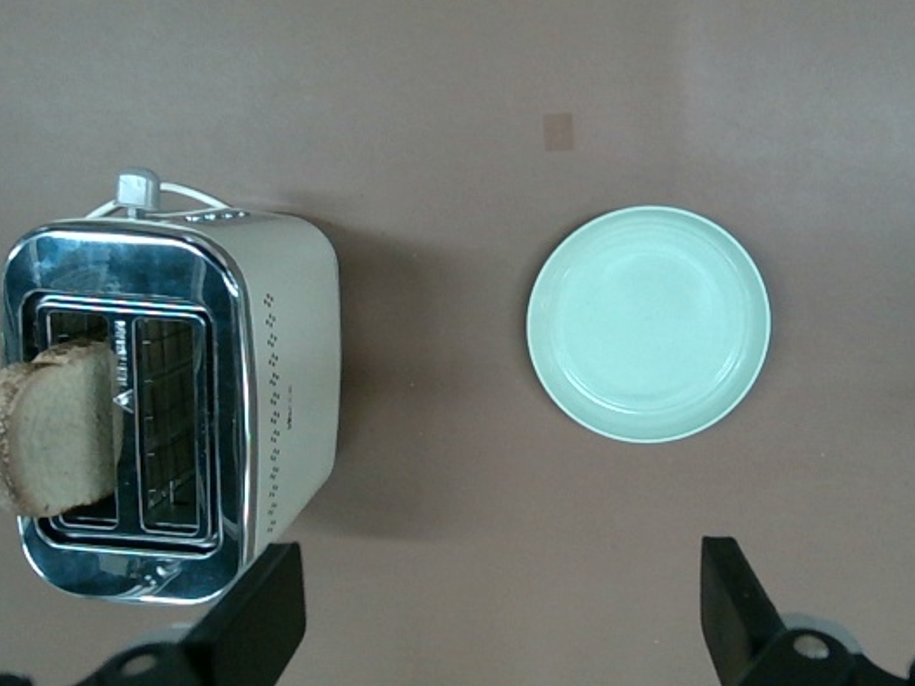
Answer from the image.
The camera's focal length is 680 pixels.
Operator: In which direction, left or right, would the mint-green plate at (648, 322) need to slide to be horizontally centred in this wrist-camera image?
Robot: left
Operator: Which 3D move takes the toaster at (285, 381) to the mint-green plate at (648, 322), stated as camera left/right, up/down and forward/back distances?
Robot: 0.263 m to the right; 0.037 m up; 0.113 m forward
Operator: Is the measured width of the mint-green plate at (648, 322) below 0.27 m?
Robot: yes
